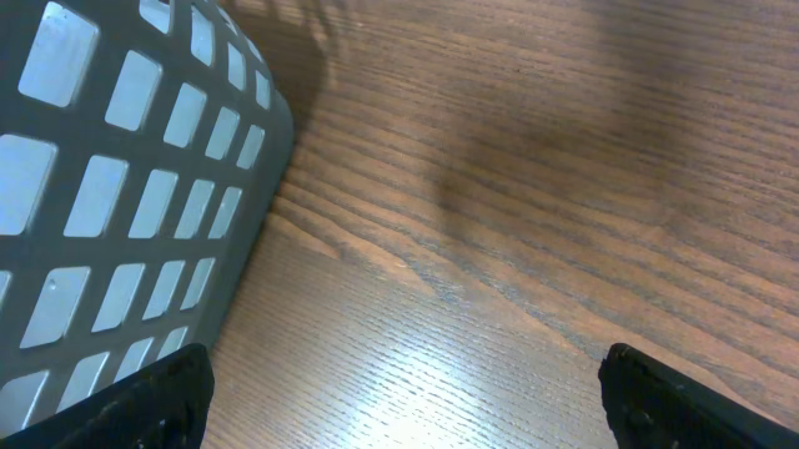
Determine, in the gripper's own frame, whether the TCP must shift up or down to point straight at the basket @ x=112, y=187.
up
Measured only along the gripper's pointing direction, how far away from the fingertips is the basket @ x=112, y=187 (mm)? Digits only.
41
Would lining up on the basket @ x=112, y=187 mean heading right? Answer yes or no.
No.
